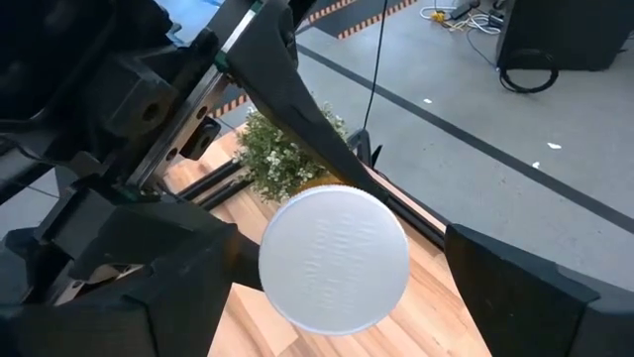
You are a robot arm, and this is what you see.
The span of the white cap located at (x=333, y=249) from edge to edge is 5 cm.
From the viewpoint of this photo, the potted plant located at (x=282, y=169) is 47 cm away.
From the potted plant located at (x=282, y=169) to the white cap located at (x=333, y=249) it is 37 cm.
